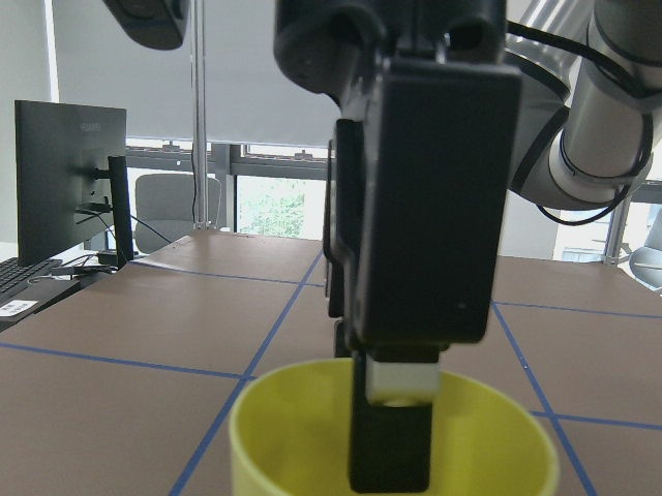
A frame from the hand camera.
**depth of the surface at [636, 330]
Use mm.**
It's 893 mm away.

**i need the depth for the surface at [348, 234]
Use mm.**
That's 123 mm.

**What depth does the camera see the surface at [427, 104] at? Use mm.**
That's 93 mm.

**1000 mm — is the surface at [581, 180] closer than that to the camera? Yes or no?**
yes

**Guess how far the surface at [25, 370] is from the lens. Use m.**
0.631 m, roughly.

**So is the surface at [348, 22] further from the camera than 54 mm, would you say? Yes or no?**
yes

